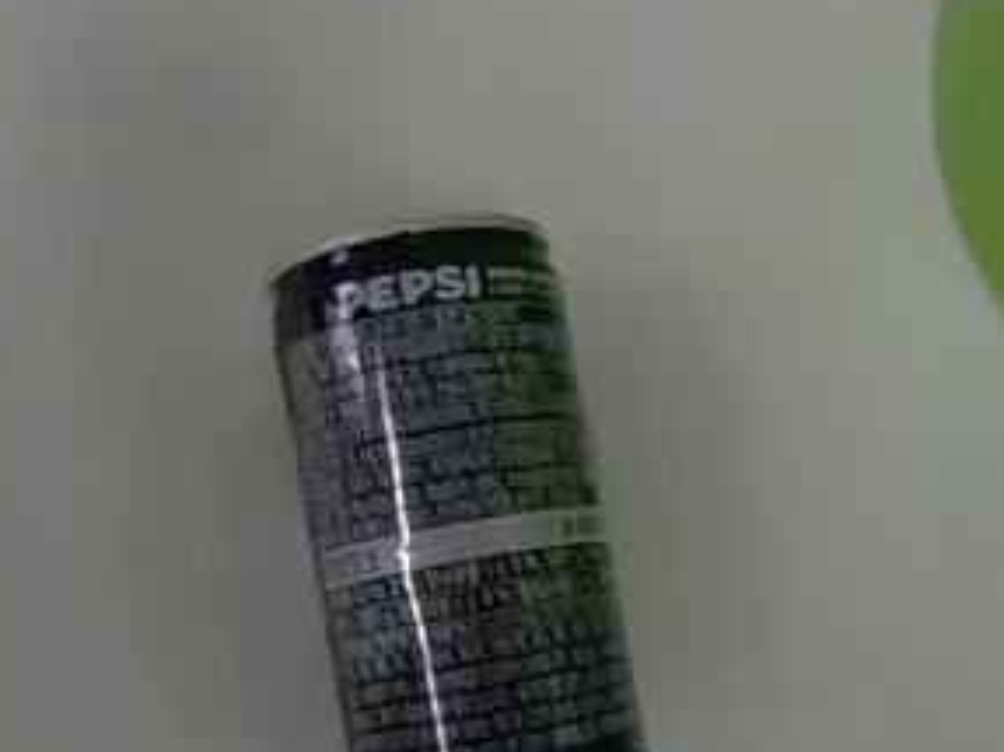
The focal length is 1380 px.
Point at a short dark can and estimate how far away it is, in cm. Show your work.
Position in the image: (474, 627)
Edges: (317, 563), (600, 512)
Apparent size = √((600 - 317)² + (563 - 512)²) = 288 px
Actual size ≈ 4.8 cm
Depth = focal length × actual size / apparent size = 1380 × 4.8 / 288 = 23.0 cm
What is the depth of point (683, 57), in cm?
30.5
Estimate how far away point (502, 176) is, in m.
0.290
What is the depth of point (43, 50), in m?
0.269
